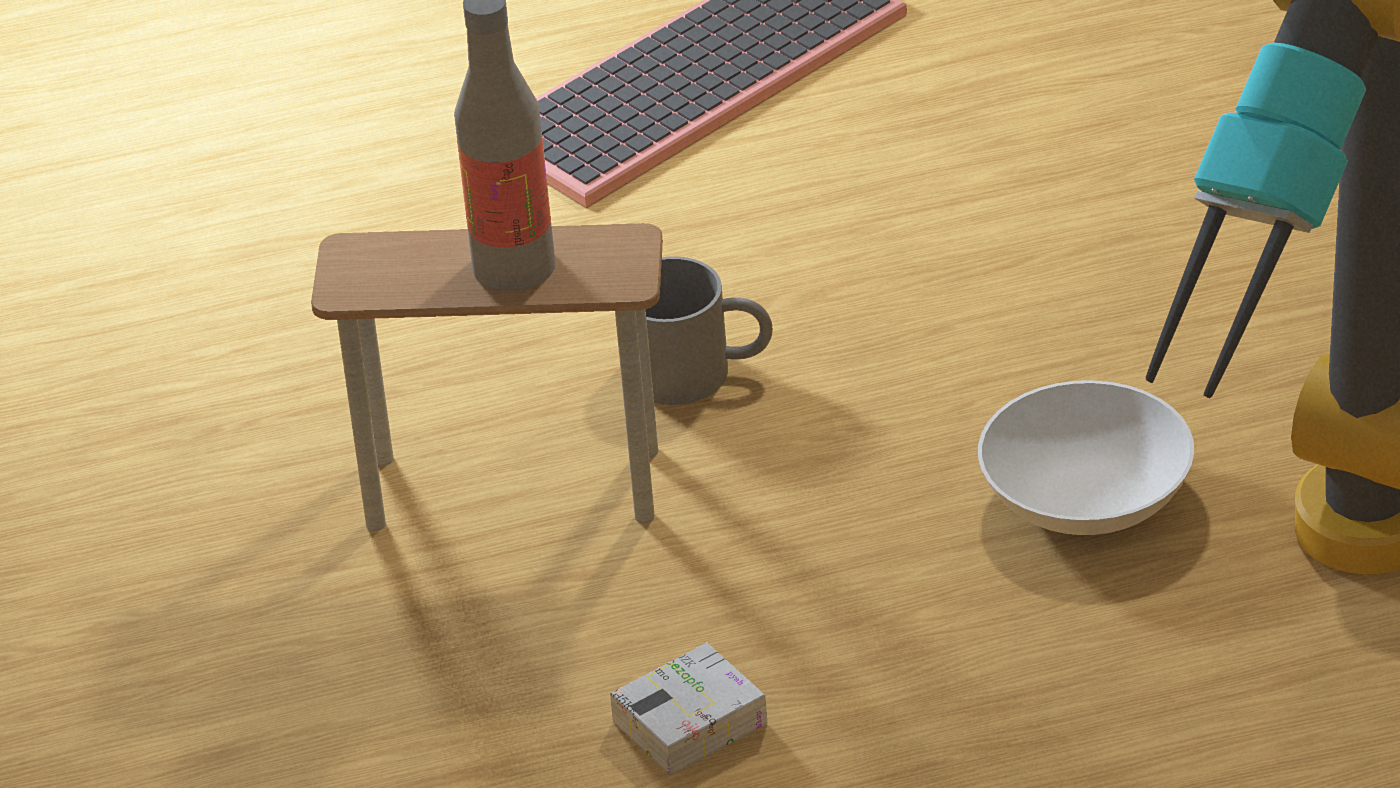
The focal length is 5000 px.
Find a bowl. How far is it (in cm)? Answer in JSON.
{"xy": [1086, 456], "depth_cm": 370.6}
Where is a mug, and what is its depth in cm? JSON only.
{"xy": [695, 332], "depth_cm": 375.2}
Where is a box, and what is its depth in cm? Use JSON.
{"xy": [688, 708], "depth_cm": 348.8}
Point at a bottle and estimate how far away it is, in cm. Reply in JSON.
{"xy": [501, 159], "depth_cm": 349.7}
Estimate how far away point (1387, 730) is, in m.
3.467
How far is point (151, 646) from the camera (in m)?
3.618
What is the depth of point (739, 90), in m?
4.069
